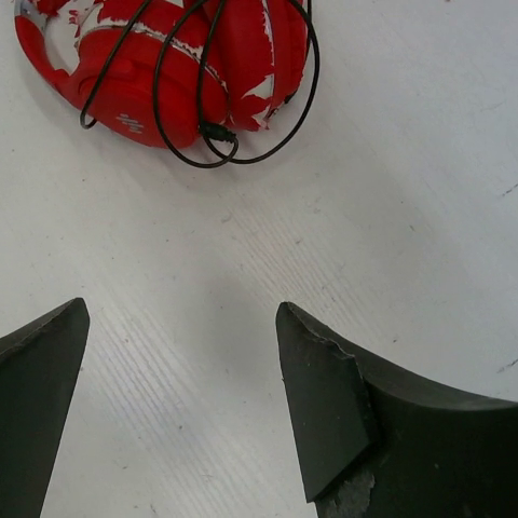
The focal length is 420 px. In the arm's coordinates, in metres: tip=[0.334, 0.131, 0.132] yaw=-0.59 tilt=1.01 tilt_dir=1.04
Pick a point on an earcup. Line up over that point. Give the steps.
Earcup: pixel (123, 103)
Where the gripper would land: (203, 313)
Offset right in the picture ≈ -0.038 m
Offset up in the picture ≈ 0.108 m
Picture right, in the arm's axes = (cos(yaw), sin(yaw)) = (cos(-0.59), sin(-0.59)) = (0.831, -0.556)
Picture up, in the arm's axes = (-sin(yaw), cos(yaw)) = (0.556, 0.831)
Move = offset right × picture right + offset up × picture up = -0.038 × (0.831, -0.556) + 0.108 × (0.556, 0.831) = (0.028, 0.111) m
Goal = tip + move = (0.334, 0.131) + (0.028, 0.111) = (0.362, 0.242) m
Length of the move = √(0.028² + 0.111²) = 0.114 m
Lined up to begin with (within 0.02 m)? 0.114 ≥ 0.02, so no
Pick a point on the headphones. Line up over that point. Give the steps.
Headphones: pixel (178, 86)
Where the gripper would land: (203, 313)
Offset right in the picture ≈ -0.009 m
Offset up in the picture ≈ 0.112 m
Picture right, in the arm's axes = (cos(yaw), sin(yaw)) = (cos(-0.59), sin(-0.59)) = (0.831, -0.556)
Picture up, in the arm's axes = (-sin(yaw), cos(yaw)) = (0.556, 0.831)
Move = offset right × picture right + offset up × picture up = -0.009 × (0.831, -0.556) + 0.112 × (0.556, 0.831) = (0.055, 0.098) m
Goal = tip + move = (0.334, 0.131) + (0.055, 0.098) = (0.389, 0.229) m
Length of the move = √(0.055² + 0.098²) = 0.112 m
Lined up to begin with (within 0.02 m)? 0.112 ≥ 0.02, so no
